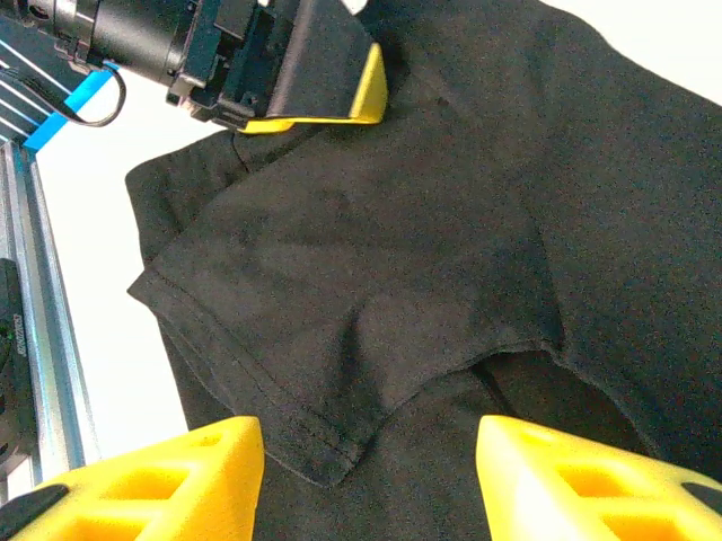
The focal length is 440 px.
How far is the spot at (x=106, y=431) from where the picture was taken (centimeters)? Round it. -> I'd say 26 centimeters.
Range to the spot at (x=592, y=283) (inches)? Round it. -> I'd say 7 inches.
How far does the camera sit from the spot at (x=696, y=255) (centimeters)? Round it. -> Its depth is about 15 centimeters.
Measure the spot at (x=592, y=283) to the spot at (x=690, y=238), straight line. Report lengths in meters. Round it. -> Close to 0.04 meters.
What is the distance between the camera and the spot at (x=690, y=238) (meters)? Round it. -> Maybe 0.16 meters.
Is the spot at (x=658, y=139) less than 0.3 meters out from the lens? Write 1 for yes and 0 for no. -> 1
